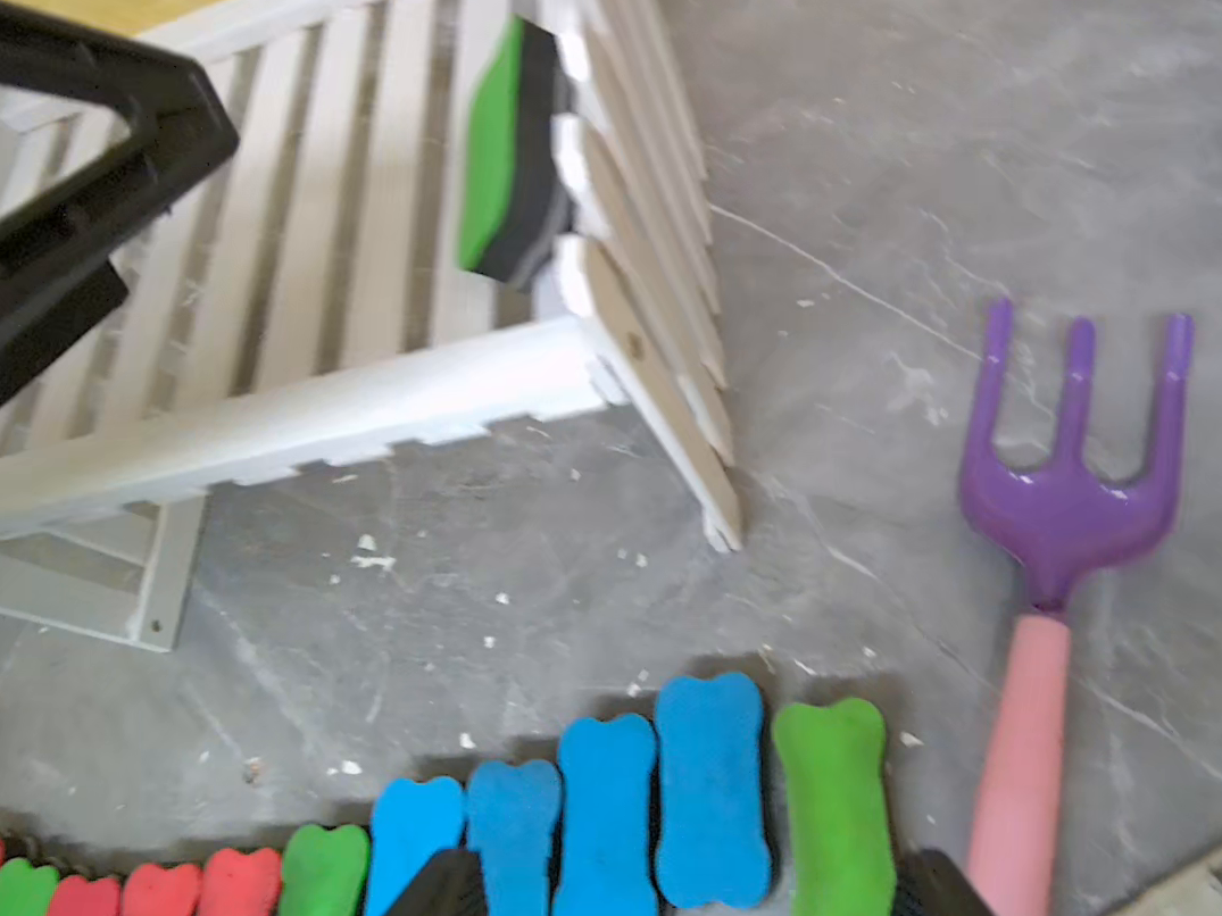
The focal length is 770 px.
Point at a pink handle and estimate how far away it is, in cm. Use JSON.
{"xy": [1017, 797], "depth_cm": 23.9}
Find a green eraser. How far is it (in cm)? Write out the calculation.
Location: (828, 740)
Endpoints: (790, 830), (889, 823)
Apparent size = sqrt((889 - 790)**2 + (830 - 823)**2) = 99 px
Physical size ~ 3.1 cm
Depth = focal length * physical size / apparent size = 770 * 3.1 / 99 = 24.1 cm
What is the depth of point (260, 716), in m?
0.344
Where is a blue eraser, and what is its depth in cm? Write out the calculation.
Location: (714, 858)
Endpoints: (660, 791), (761, 789)
Apparent size = sqrt((761 - 660)**2 + (791 - 789)**2) = 101 px
Physical size ~ 3.5 cm
Depth = focal length * physical size / apparent size = 770 * 3.5 / 101 = 26.7 cm
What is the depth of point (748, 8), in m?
0.436
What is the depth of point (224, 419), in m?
0.218
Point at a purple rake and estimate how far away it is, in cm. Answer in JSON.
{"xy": [1071, 522], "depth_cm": 27.5}
